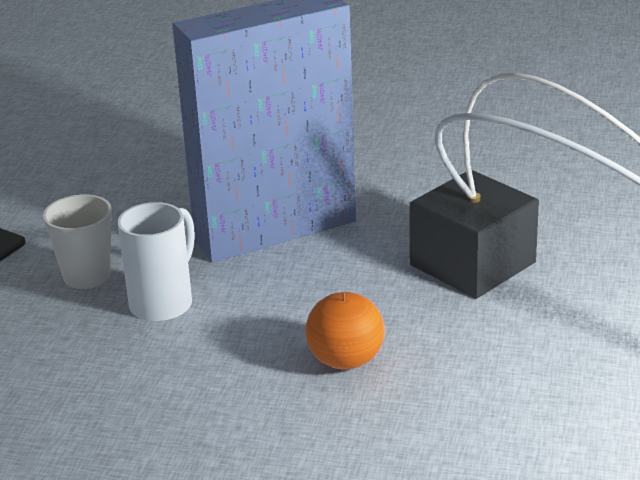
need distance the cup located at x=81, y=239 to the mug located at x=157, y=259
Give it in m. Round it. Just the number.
0.1
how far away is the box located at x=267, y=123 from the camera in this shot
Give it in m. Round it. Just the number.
1.6
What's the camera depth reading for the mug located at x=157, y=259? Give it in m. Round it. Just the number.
1.5
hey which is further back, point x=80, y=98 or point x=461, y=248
point x=80, y=98
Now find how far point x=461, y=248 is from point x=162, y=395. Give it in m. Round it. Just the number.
0.4
